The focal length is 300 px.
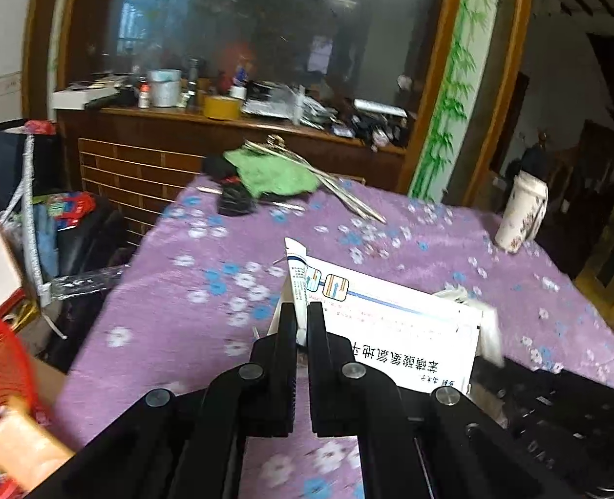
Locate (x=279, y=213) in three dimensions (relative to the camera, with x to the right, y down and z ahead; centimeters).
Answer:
(-4.7, -6.1, 50.4)

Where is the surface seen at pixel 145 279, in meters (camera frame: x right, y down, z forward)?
(-0.188, 0.037, 0.313)

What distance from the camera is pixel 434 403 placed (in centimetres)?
6.3

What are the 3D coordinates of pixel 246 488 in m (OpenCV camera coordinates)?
(-0.043, 0.179, 0.167)

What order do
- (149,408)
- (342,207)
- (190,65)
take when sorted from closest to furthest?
(149,408)
(342,207)
(190,65)

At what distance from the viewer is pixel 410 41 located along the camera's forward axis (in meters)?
0.741

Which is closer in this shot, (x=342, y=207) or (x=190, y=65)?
(x=342, y=207)

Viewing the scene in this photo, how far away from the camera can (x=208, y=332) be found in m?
0.285

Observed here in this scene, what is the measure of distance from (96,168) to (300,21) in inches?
32.78

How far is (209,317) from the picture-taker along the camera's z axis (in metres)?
0.301

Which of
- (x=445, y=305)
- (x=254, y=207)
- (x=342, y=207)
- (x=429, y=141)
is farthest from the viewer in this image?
(x=429, y=141)

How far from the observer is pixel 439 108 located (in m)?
0.865

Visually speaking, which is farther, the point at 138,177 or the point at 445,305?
the point at 138,177

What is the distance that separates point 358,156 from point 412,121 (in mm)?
202

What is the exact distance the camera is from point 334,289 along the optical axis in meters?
0.140

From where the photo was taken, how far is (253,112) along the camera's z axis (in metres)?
0.767

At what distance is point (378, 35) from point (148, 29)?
0.790 metres

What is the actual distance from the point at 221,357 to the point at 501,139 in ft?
16.241

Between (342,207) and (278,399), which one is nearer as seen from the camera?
(278,399)

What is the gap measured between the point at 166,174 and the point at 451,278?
79.1 cm

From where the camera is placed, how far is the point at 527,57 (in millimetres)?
2959

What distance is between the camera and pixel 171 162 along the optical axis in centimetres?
78.2

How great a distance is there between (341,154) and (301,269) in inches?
28.35
